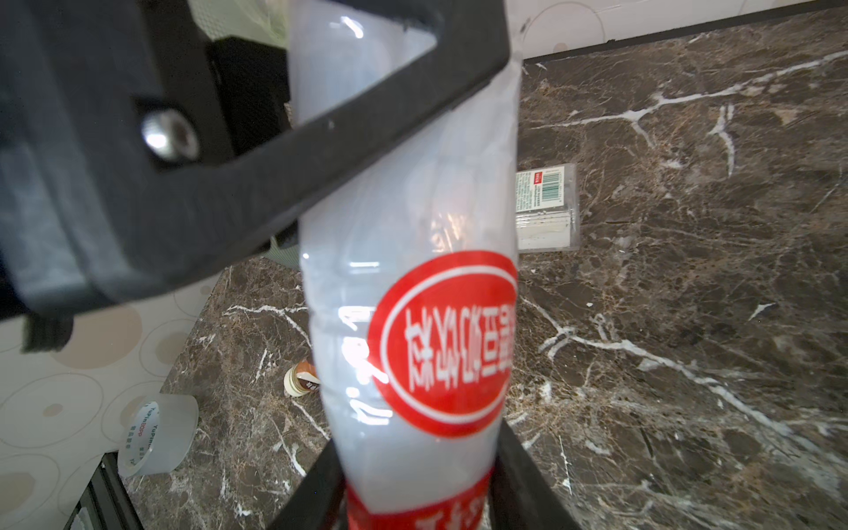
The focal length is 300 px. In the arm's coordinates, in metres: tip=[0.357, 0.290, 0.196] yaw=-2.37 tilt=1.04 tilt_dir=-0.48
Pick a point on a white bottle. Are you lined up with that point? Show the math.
White bottle: at (410, 252)
Going straight down, the gripper lands at: (423, 432)
Gap right in the picture ≈ 0.024 m, after correcting for the viewing angle (in raw pixels, the point is left of the landing spot)
Gap up in the picture ≈ 0.029 m
Picture right, in the arm's axes = (cos(yaw), sin(yaw)) = (cos(-2.37), sin(-2.37)) = (-0.717, -0.697)
Picture up, in the arm's axes = (-sin(yaw), cos(yaw)) = (0.697, -0.717)
Move = gap right * picture right + gap up * picture up = 0.024 * (-0.717, -0.697) + 0.029 * (0.697, -0.717) = (0.003, -0.038) m
Goal = tip + move = (0.357, 0.290) + (0.003, -0.038) = (0.360, 0.252) m
Distance to move = sqrt(0.003^2 + (-0.038)^2) = 0.038 m
Lined up (within 0.02 m)? 0.038 >= 0.02, so no
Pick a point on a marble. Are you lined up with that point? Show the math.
Marble: at (678, 398)
Going straight down, the gripper lands at: (423, 432)
Gap right in the picture ≈ 0.102 m
Gap up in the picture ≈ 0.023 m
Picture right, in the arm's axes = (cos(yaw), sin(yaw)) = (cos(-2.37), sin(-2.37)) = (-0.717, -0.697)
Picture up, in the arm's axes = (-sin(yaw), cos(yaw)) = (0.697, -0.717)
Move = gap right * picture right + gap up * picture up = 0.102 * (-0.717, -0.697) + 0.023 * (0.697, -0.717) = (-0.057, -0.088) m
Goal = tip + move = (0.357, 0.290) + (-0.057, -0.088) = (0.300, 0.202) m
Distance to move = sqrt((-0.057)^2 + (-0.088)^2) = 0.105 m
Lined up (within 0.02 m)? 0.105 >= 0.02, so no
